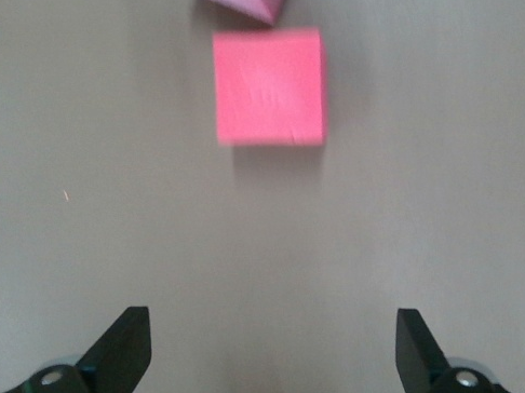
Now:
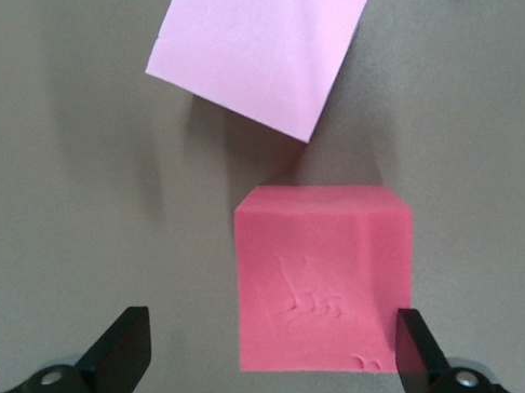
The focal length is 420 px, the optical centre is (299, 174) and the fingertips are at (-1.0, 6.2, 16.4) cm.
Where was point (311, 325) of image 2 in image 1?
[260, 110]
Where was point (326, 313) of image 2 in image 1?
[270, 104]
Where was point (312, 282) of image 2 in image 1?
[261, 84]
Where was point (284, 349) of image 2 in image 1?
[244, 127]
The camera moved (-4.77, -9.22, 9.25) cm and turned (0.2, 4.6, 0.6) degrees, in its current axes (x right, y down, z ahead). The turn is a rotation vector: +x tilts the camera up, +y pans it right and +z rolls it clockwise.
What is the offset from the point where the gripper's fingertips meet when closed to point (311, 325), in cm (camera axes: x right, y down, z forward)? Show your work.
Match in image 1: (260, 110)
Lens distortion: small
Corrected for the turn = (260, 110) rotated by (-0.2, -4.6, -0.6) degrees = (225, 111)
Disparity in y = 111 − 325 = -214 px
Pixels from centre = 111 − 174 = -63 px
Depth = (focal length × move down − pixels from centre × move ahead) / disparity = (420 × (-9.22) − (-63) × 9.25) / (-214) = (-3872.4 − (-582.75)) / (-214) = -3289.65 / (-214) = 15.4 cm
Right of the camera = (x − centre x) × depth / focal length = (311 − 299) × 15.4 / 420 = 0.4 cm
Down from the camera = (y − centre y) × depth / focal length = (325 − 174) × 15.4 / 420 = 5.5 cm
Offset = (right, down, depth) − fingertips = (0.4, 5.5, 15.4) − (-1.0, 6.2, 16.4) = (1.4, -0.7, -1.0) cm
Is that point where the fingertips would close? yes
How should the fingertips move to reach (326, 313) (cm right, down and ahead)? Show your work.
Match in image 1: (270, 104)
Lens distortion: small
Corrected for the turn = (270, 104) rotated by (-0.2, -4.6, -0.6) degrees = (235, 105)
Disparity in y = 105 − 313 = -208 px
Pixels from centre = 105 − 174 = -69 px
Depth = (focal length × move down − pixels from centre × move ahead) / disparity = (420 × (-9.22) − (-69) × 9.25) / (-208) = (-3872.4 − (-638.25)) / (-208) = -3234.15 / (-208) = 15.5 cm
Right of the camera = (x − centre x) × depth / focal length = (326 − 299) × 15.5 / 420 = 1.0 cm
Down from the camera = (y − centre y) × depth / focal length = (313 − 174) × 15.5 / 420 = 5.1 cm
Offset = (right, down, depth) − fingertips = (1.0, 5.1, 15.5) − (-1.0, 6.2, 16.4) = (2.0, -1.1, -0.9) cm
Is that point where the fingertips would close? maybe
